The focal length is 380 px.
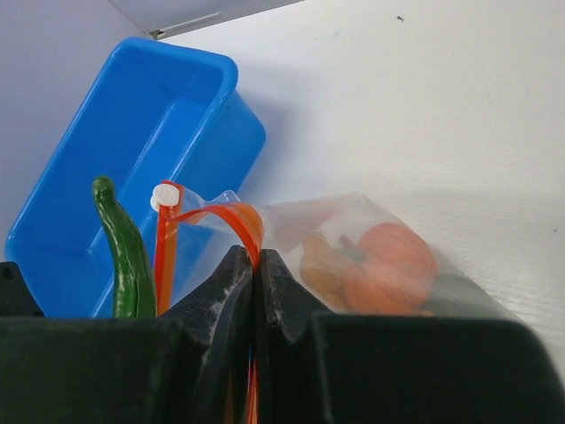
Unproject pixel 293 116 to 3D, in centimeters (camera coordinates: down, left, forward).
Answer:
(-12.7, -1.4, 50.6)

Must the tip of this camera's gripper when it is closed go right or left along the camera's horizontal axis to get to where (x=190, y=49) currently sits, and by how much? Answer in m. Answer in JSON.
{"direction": "left", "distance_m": 0.101}

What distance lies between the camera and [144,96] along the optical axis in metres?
0.63

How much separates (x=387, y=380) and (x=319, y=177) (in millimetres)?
427

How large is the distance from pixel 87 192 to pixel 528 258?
618mm

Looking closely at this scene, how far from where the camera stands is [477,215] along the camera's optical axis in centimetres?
35.2

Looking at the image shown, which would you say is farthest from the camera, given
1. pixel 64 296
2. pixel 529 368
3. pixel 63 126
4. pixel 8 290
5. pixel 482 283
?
pixel 63 126

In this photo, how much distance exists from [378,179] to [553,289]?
0.589 ft

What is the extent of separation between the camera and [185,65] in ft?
1.56

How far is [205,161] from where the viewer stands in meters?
0.43

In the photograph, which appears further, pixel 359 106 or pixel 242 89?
pixel 242 89

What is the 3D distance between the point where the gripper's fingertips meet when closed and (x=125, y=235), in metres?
0.06

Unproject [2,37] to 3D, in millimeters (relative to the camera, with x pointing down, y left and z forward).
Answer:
(-289, 464, 596)

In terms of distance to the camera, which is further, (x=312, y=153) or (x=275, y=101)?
(x=275, y=101)

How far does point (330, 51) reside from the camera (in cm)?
50.8

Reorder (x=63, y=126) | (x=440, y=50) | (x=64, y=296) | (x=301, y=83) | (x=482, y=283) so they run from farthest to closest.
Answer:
1. (x=63, y=126)
2. (x=64, y=296)
3. (x=301, y=83)
4. (x=440, y=50)
5. (x=482, y=283)

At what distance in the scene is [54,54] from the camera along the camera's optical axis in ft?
2.16

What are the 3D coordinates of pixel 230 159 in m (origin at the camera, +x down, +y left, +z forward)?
(-0.065, 0.065, 0.472)

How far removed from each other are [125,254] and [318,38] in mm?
465

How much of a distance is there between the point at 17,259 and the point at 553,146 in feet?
2.24

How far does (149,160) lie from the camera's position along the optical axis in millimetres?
647

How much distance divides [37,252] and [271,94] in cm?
44.2

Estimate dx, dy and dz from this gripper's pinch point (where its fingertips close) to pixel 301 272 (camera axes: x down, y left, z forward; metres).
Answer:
(0.041, -0.029, 0.220)

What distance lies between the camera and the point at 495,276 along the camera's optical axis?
12.96 inches

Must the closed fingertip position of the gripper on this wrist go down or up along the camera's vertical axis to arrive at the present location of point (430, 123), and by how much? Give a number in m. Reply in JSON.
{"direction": "up", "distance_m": 0.110}

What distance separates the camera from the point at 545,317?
303 millimetres

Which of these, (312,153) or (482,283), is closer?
(482,283)
